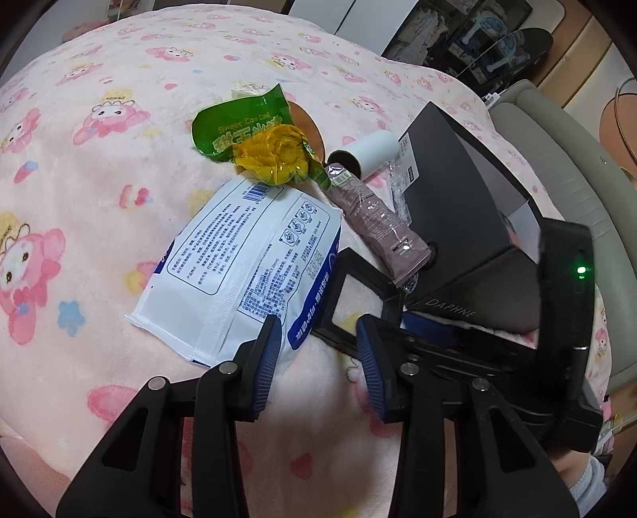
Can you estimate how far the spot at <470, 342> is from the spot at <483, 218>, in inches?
I get 3.7 inches.
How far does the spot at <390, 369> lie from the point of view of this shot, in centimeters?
Somewhere near 7.7 centimeters.
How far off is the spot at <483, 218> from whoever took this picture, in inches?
The camera is 5.8 inches from the spot at <483, 218>.
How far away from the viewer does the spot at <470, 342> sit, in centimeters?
Depth: 15.6 centimeters.
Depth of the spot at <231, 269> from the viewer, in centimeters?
About 12.7 centimeters from the camera.
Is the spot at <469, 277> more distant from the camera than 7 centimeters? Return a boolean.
true
